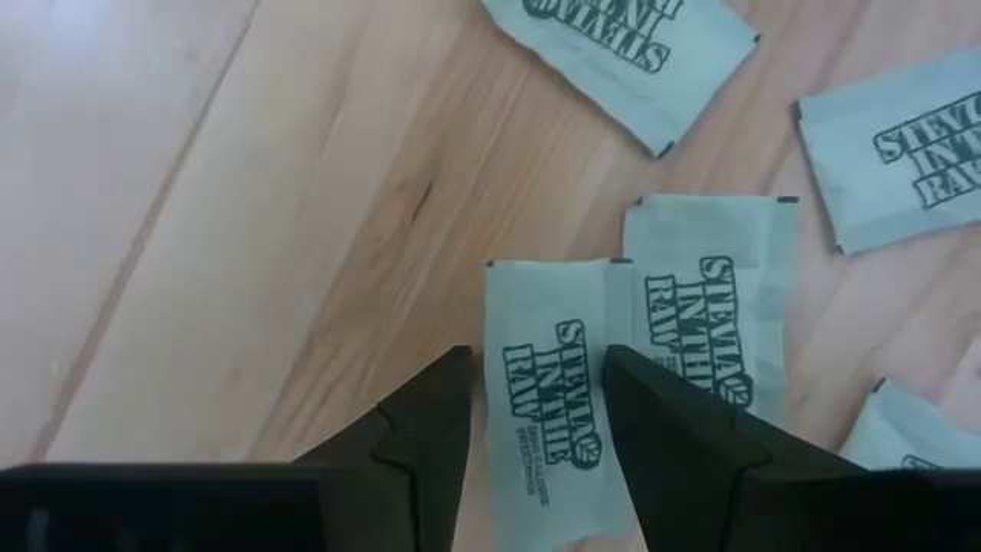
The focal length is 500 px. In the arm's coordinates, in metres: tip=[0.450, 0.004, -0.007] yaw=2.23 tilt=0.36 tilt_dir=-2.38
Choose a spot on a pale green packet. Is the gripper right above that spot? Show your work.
Pale green packet: at (710, 246)
Spot straight below the gripper: (539, 362)
Offset right in the picture ≈ 0.036 m
Offset up in the picture ≈ 0.025 m
Picture right, in the arm's axes = (cos(yaw), sin(yaw)) = (cos(2.23), sin(2.23)) = (-0.612, 0.790)
Picture up, in the arm's axes = (-sin(yaw), cos(yaw)) = (-0.790, -0.612)
Move = offset right * picture right + offset up * picture up = 0.036 * (-0.612, 0.790) + 0.025 * (-0.790, -0.612) = (-0.042, 0.013) m
Target = tip + move = (0.450, 0.004) + (-0.042, 0.013) = (0.408, 0.017) m
Distance to move = sqrt((-0.042)^2 + 0.013^2) = 0.044 m
Lined up (within 0.02 m)? 0.044 >= 0.02, so no
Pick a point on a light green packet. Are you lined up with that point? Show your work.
Light green packet: at (891, 129)
Spot straight below the gripper: (539, 362)
Offset right in the picture ≈ 0.073 m
Offset up in the picture ≈ 0.051 m
Picture right, in the arm's axes = (cos(yaw), sin(yaw)) = (cos(2.23), sin(2.23)) = (-0.612, 0.790)
Picture up, in the arm's axes = (-sin(yaw), cos(yaw)) = (-0.790, -0.612)
Move = offset right * picture right + offset up * picture up = 0.073 * (-0.612, 0.790) + 0.051 * (-0.790, -0.612) = (-0.085, 0.026) m
Target = tip + move = (0.450, 0.004) + (-0.085, 0.026) = (0.365, 0.030) m
Distance to move = sqrt((-0.085)^2 + 0.026^2) = 0.089 m
Lined up (within 0.02 m)? 0.089 >= 0.02, so no
